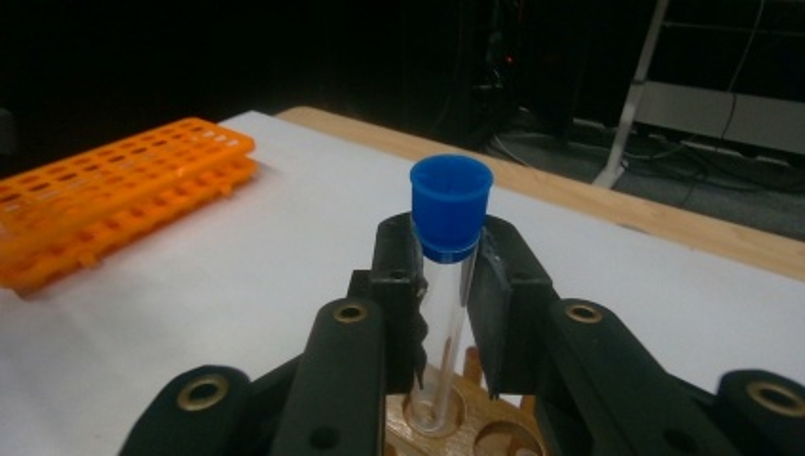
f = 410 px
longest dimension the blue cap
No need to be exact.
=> 2cm
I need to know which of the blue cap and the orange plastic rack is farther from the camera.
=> the orange plastic rack
